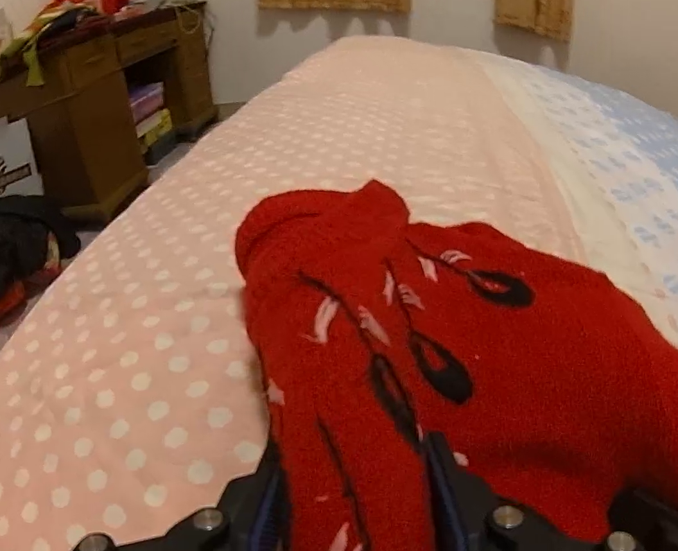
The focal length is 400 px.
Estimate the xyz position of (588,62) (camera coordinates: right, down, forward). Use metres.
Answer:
(1.381, -1.308, 1.679)

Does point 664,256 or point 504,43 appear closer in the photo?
point 664,256

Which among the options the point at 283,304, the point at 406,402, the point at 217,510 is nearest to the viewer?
the point at 217,510

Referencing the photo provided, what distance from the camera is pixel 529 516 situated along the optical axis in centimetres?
6.3

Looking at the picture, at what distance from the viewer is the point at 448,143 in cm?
37.8

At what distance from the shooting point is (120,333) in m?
0.18

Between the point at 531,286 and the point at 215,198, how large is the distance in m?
0.23

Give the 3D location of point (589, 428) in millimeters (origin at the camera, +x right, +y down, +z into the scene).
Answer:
(85, 48, 105)

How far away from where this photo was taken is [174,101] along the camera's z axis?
1.82 meters

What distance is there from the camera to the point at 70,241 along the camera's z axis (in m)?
1.26

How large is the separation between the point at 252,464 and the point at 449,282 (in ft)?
0.35

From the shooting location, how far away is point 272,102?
1.652 feet

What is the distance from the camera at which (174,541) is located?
59mm

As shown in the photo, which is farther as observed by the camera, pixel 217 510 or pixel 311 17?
pixel 311 17

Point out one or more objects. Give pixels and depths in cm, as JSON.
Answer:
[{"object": "sweater", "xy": [492, 370], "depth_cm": 12.7}]

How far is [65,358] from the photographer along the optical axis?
0.566 ft

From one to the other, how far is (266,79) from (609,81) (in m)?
2.02

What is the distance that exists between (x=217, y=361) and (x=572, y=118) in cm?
66.5
